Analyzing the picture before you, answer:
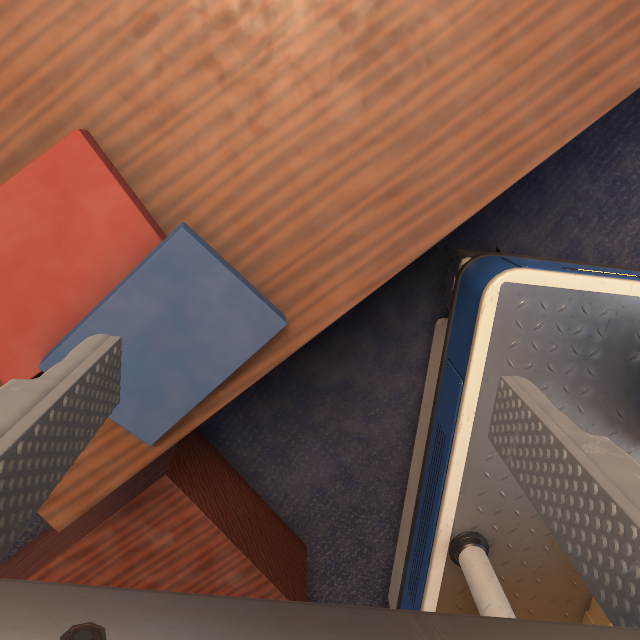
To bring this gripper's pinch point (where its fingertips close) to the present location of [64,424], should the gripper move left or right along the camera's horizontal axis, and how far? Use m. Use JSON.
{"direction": "left", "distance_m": 0.062}

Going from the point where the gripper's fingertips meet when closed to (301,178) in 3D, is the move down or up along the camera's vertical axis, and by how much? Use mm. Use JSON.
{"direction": "up", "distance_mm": 162}

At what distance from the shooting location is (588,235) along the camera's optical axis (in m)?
1.04

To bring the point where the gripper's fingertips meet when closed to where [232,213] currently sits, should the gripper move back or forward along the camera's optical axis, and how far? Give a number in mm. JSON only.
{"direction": "forward", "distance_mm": 385}

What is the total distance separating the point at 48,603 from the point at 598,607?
100.9 centimetres

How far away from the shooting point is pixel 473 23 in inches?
21.80

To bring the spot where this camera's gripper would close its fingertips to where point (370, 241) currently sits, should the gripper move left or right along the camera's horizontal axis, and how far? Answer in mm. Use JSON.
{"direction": "right", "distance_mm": 54}

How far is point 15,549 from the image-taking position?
1163 millimetres

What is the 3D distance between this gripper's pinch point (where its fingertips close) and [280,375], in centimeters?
88.6

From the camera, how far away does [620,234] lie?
1.04 meters

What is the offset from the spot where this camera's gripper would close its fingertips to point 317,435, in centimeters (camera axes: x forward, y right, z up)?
(91.3, -0.1, -19.3)

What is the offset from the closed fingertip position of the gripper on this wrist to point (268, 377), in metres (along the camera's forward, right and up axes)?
(0.880, -0.090, -0.081)

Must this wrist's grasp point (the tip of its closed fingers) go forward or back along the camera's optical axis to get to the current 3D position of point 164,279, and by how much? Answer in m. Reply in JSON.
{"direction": "forward", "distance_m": 0.347}

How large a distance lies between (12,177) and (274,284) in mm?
262

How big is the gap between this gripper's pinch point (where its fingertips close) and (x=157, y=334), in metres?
0.40

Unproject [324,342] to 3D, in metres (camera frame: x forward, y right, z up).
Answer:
(1.073, 0.008, -0.040)

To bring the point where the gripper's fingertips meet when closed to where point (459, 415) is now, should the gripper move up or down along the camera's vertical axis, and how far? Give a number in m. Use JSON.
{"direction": "down", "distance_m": 0.109}

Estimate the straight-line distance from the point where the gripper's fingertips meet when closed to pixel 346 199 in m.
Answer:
0.41

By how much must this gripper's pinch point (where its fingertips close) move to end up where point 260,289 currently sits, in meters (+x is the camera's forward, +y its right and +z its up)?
(0.406, -0.058, 0.055)

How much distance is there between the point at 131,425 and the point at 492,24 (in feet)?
1.72
